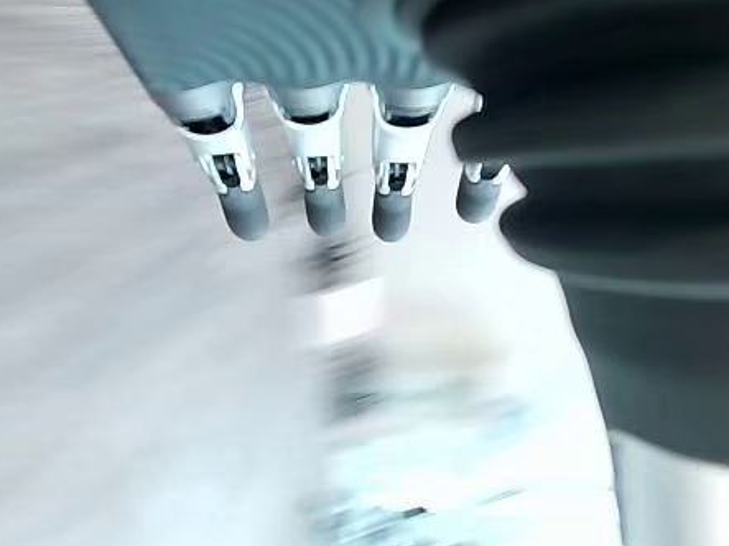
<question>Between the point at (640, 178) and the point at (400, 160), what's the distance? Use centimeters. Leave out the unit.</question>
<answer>9.3</answer>
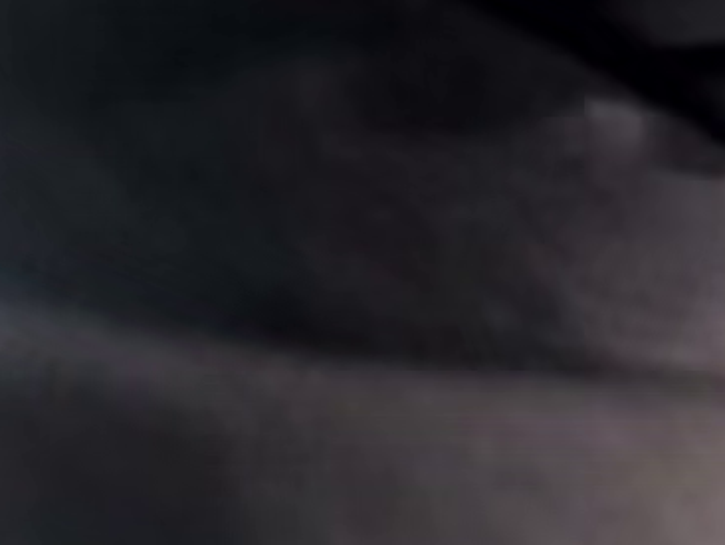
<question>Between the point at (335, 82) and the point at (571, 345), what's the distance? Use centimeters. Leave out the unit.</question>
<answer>5.3</answer>
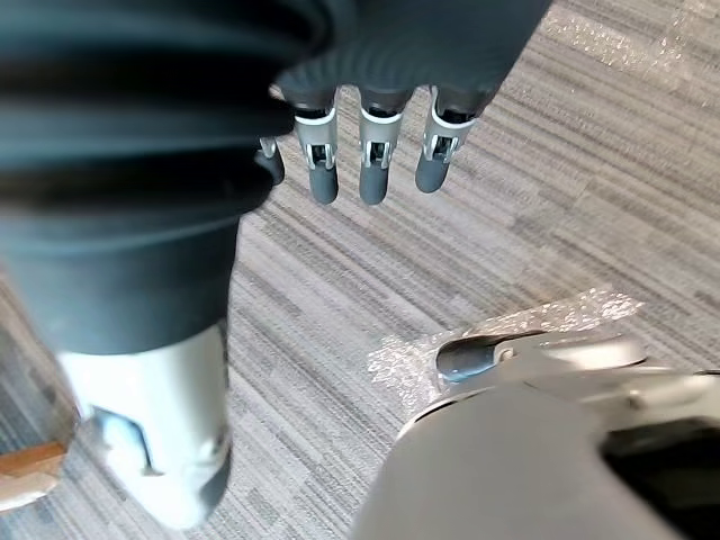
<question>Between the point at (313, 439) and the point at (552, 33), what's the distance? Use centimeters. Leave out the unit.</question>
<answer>79.8</answer>
